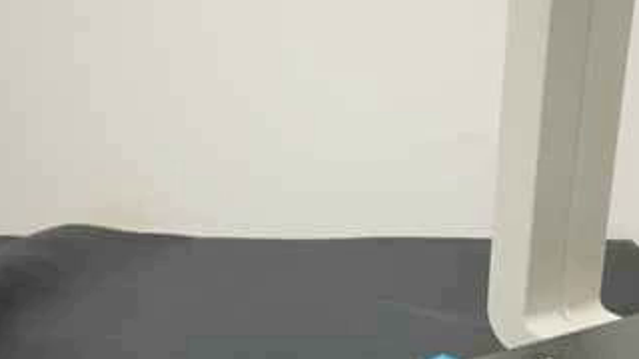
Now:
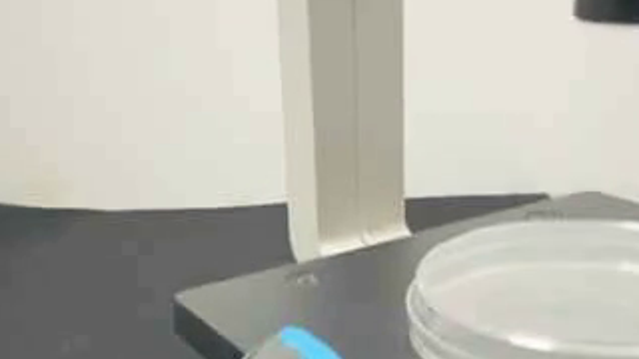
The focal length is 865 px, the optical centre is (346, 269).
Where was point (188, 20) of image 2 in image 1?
[294, 59]
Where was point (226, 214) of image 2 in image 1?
[319, 247]
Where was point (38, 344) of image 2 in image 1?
out of view
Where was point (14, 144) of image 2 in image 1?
[118, 171]
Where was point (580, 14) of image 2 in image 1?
out of view
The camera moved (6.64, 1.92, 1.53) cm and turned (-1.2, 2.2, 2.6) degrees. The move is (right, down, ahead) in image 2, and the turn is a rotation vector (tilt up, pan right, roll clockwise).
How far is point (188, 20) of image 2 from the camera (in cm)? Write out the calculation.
Match in image 1: (294, 59)
Lens distortion: small
Without the rotation = (294, 59) rotated by (1.2, -2.2, -2.6) degrees = (250, 42)
Disparity in x = 250 - 188 = 62 px
Pixels from centre = 250 - 346 = -96 px
Depth = (focal length * move right - pixels from centre * move ahead) / disparity = (865 * 6.64 - (-96) * 1.53) / 62 = (5743.6 - (-146.88)) / 62 = 5890.48 / 62 = 95.0 cm
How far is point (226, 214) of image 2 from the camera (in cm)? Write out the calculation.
Match in image 1: (319, 247)
Lens distortion: small
Without the rotation = (319, 247) rotated by (1.2, -2.2, -2.6) degrees = (284, 231)
Disparity in x = 284 - 226 = 58 px
Pixels from centre = 284 - 346 = -62 px
Depth = (focal length * move right - pixels from centre * move ahead) / disparity = (865 * 6.64 - (-62) * 1.53) / 58 = (5743.6 - (-94.86)) / 58 = 5838.46 / 58 = 100.7 cm
